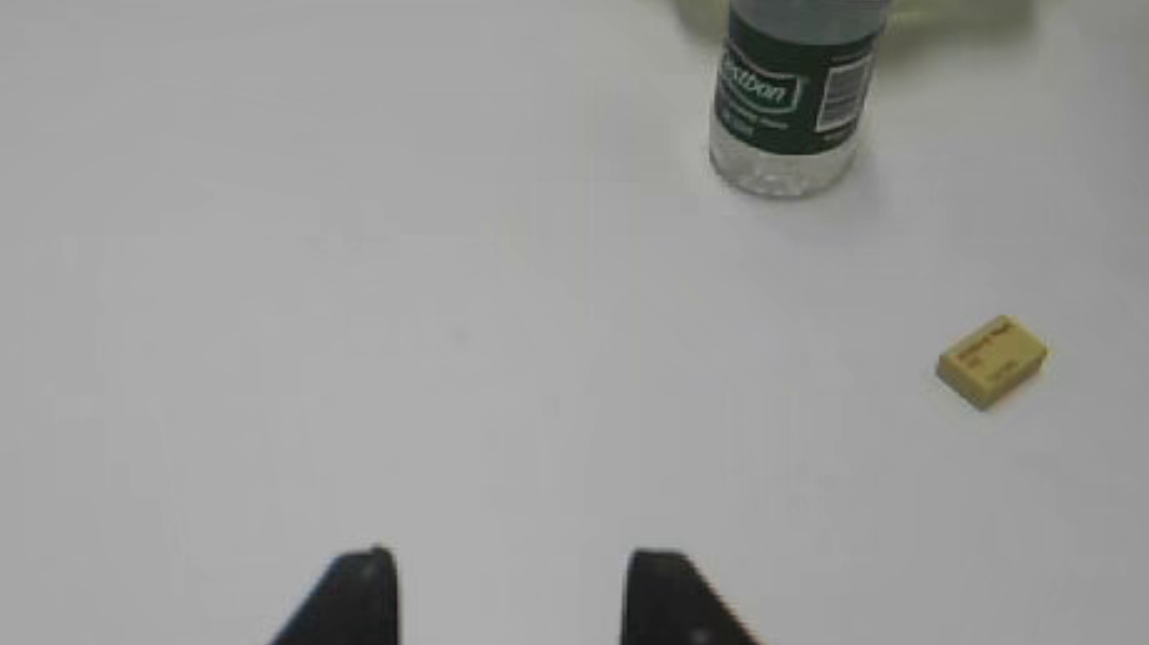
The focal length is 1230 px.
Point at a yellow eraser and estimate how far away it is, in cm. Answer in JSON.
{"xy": [997, 356], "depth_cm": 43.1}
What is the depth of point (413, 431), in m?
0.425
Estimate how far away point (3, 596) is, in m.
0.386
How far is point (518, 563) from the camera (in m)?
0.391
